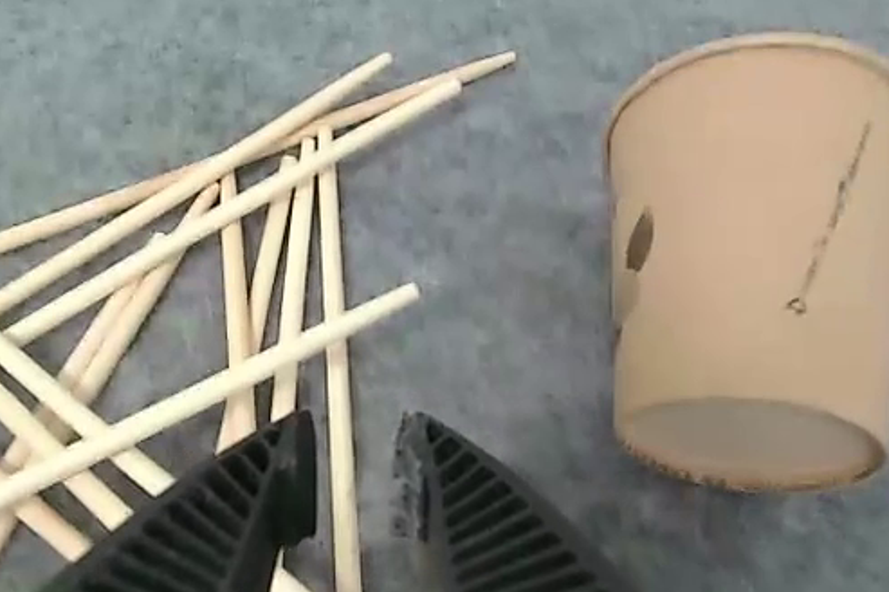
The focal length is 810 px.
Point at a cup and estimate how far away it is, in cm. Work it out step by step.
Location: (756, 249)
Edges: (762, 33), (762, 490)
Size in pixels = 490 − 33 = 457 px
Real size ≈ 9.8 cm
Distance from the camera = focal length × real size / size in pixels = 810 × 9.8 / 457 = 17.4 cm
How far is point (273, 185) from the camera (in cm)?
23.3
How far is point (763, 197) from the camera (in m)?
0.16
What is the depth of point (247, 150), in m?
0.24
